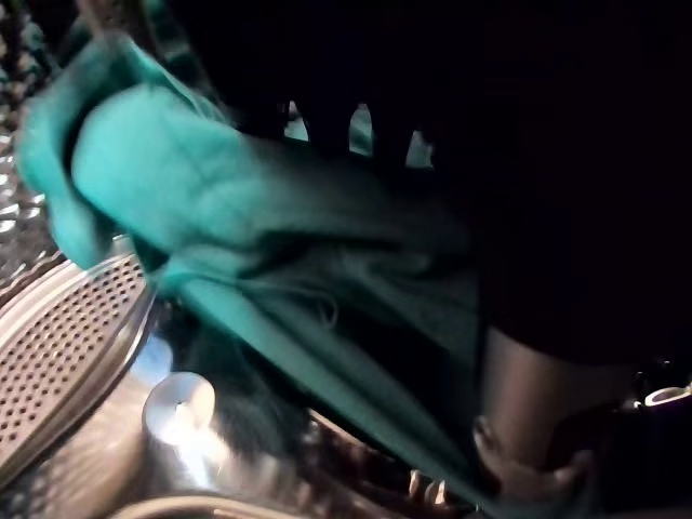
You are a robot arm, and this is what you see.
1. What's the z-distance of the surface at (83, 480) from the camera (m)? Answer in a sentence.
Measured from the camera, the surface at (83, 480) is 0.12 m away.
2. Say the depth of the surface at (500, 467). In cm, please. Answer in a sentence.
The surface at (500, 467) is at a depth of 7 cm.
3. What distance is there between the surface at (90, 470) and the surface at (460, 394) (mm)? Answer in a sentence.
The segment joining the surface at (90, 470) and the surface at (460, 394) has a length of 138 mm.
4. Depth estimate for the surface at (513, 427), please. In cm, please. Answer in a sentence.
Looking through the camera, the surface at (513, 427) is about 7 cm away.
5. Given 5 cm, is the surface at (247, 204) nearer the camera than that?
Nope
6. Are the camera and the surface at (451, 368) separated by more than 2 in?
Yep
